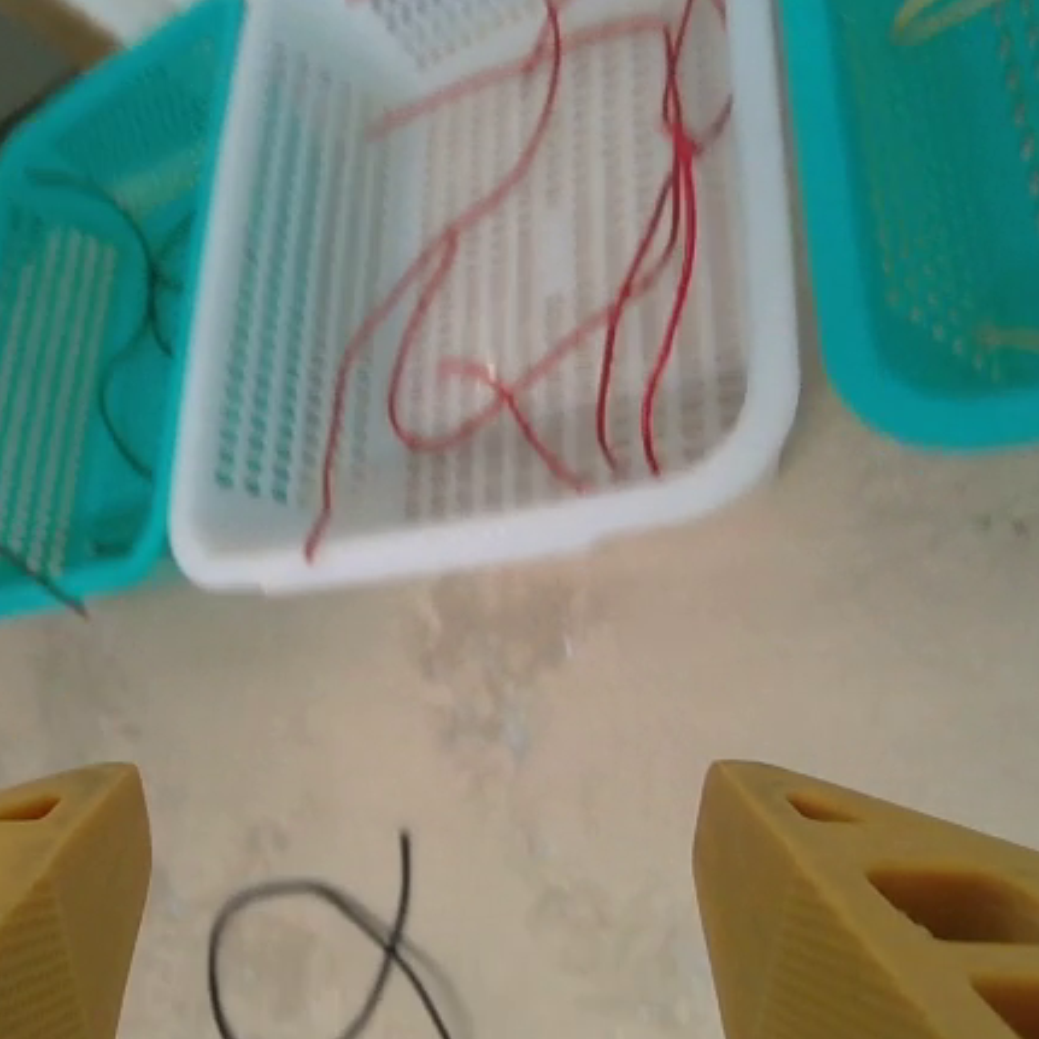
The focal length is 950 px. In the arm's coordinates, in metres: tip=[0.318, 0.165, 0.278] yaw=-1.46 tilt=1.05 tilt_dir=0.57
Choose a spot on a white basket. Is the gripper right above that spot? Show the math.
White basket: pixel (329, 206)
Spot straight below the gripper: (972, 868)
Gap right in the picture ≈ -0.223 m
Gap up in the picture ≈ 0.321 m
Picture right, in the arm's axes = (cos(yaw), sin(yaw)) = (cos(-1.46), sin(-1.46)) = (0.111, -0.994)
Picture up, in the arm's axes = (-sin(yaw), cos(yaw)) = (0.994, 0.111)
Move = gap right × picture right + gap up × picture up = -0.223 × (0.111, -0.994) + 0.321 × (0.994, 0.111) = (0.294, 0.257) m
New position = tip + move = (0.318, 0.165) + (0.294, 0.257) = (0.612, 0.422) m
Length of the move = √(0.294² + 0.257²) = 0.390 m
Lined up (within 0.02 m)? 0.390 ≥ 0.02, so no
